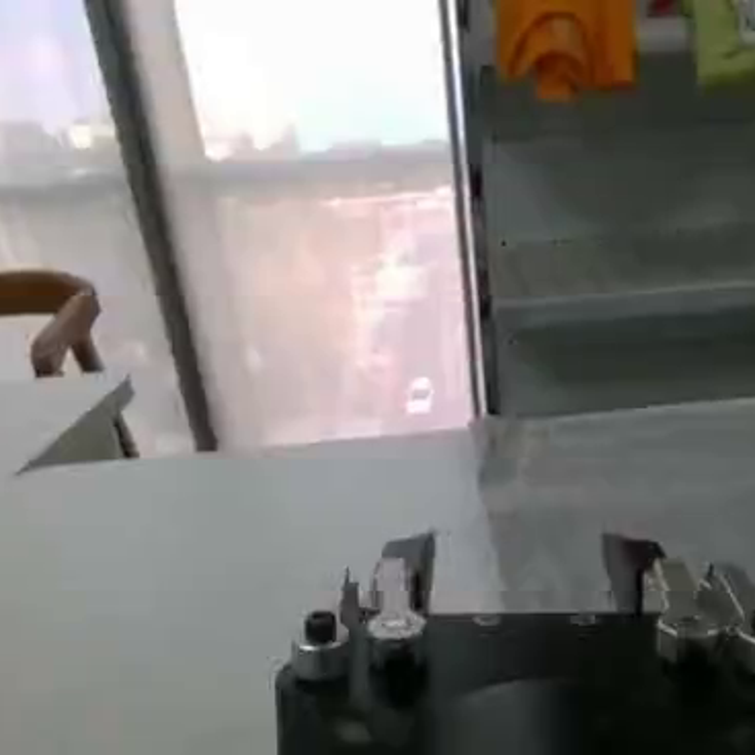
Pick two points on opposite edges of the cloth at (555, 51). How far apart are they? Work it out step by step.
True size ~ 17.9 cm
Endpoints: (497, 51), (634, 51)
Apparent size = 634 - 497 = 137 px
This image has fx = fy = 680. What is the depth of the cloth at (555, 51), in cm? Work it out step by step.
Distance = focal length * true size / apparent size = 680 * 17.9 / 137 = 88.8 cm
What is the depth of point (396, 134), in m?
1.450
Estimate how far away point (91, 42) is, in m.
1.390
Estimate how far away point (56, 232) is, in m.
1.521
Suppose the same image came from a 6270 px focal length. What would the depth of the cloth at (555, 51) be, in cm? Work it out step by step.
Distance = focal length * true size / apparent size = 6270 * 17.9 / 137 = 819.2 cm
